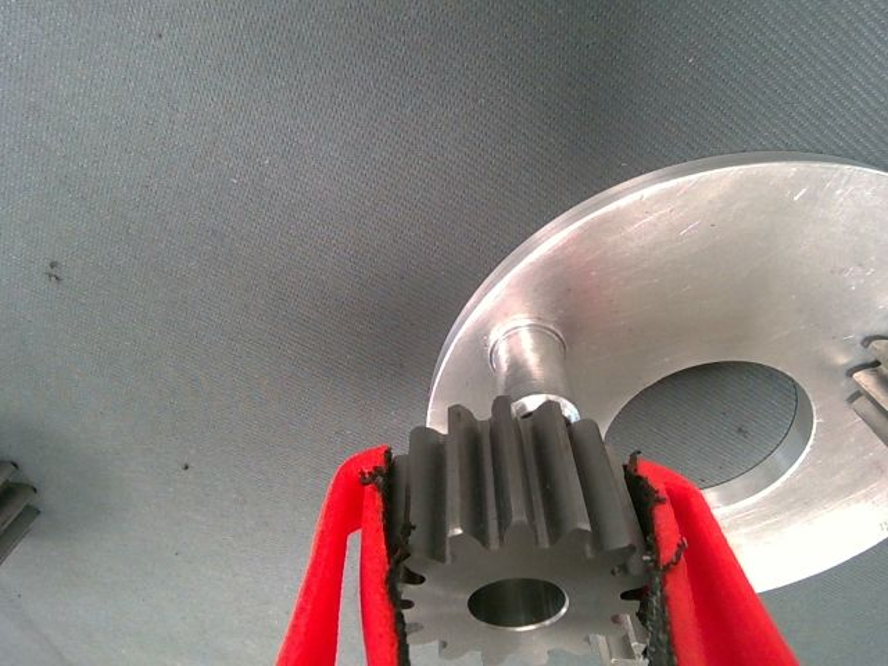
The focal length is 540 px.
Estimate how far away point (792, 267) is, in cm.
10.9
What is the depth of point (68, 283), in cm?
11.8
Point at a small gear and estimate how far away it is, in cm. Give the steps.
Pixel: (514, 512)
Endpoints: (407, 545), (632, 514)
Apparent size = √((632 - 407)² + (545 - 514)²) = 227 px
True size ≈ 3.2 cm
Distance from the camera = focal length · true size / apparent size = 540 · 3.2 / 227 = 7.6 cm
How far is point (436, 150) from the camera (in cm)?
10.3
